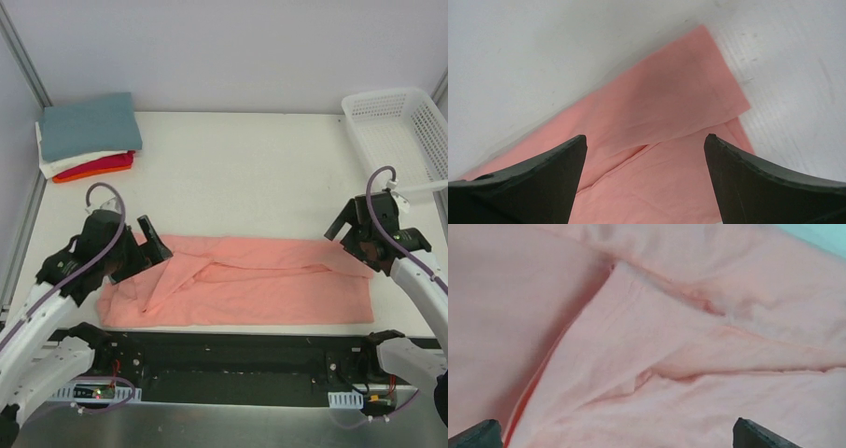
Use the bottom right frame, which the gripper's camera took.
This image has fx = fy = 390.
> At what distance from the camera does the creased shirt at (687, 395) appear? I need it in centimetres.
32.8cm or so.
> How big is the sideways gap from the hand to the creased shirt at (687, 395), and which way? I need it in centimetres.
Around 5.9cm to the right.
